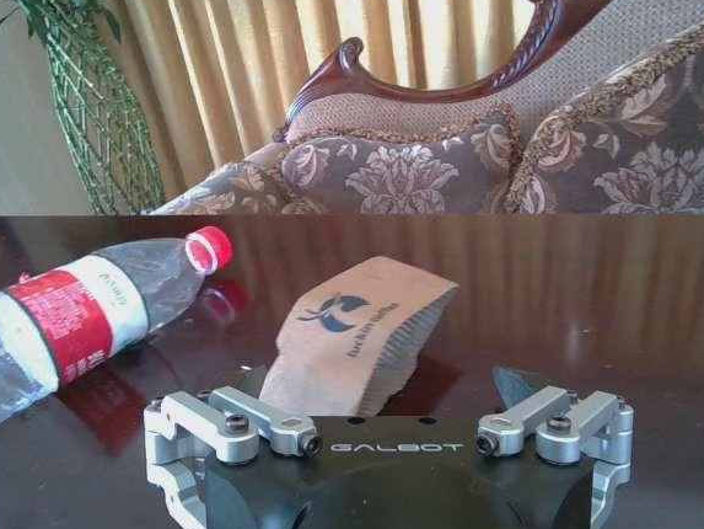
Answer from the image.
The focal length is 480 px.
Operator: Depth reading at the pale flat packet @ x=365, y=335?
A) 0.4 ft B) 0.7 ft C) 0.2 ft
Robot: B
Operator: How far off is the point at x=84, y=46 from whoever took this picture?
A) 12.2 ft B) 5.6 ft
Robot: B
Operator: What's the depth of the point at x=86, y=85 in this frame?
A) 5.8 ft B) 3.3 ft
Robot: A
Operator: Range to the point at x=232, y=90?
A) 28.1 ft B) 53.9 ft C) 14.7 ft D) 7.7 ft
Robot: D
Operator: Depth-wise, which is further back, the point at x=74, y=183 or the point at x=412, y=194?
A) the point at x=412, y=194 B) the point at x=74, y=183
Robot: B
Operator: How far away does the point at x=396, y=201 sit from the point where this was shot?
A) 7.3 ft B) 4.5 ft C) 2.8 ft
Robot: B
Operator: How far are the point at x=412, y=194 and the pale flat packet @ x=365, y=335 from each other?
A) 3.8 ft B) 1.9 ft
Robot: A
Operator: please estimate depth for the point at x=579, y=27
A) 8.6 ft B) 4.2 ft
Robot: B
